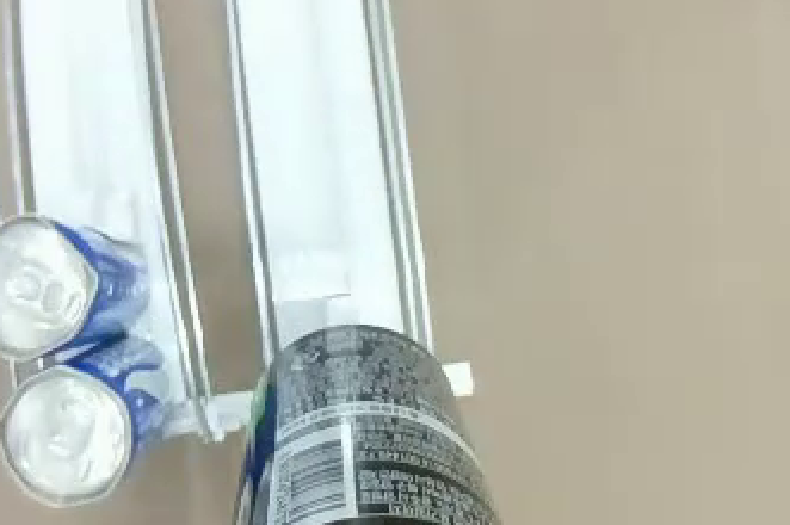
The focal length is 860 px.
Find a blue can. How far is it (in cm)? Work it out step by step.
Position in the image: (72, 428)
Edges: (60, 362), (119, 480)
Size in the image = sqrt((119 - 60)^2 + (480 - 362)^2) = 132 px
Real size: about 4.8 cm
Depth = focal length * real size / size in the image = 860 * 4.8 / 132 = 31.3 cm
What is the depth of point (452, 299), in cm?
45.1
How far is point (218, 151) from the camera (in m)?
0.430
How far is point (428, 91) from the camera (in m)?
0.438
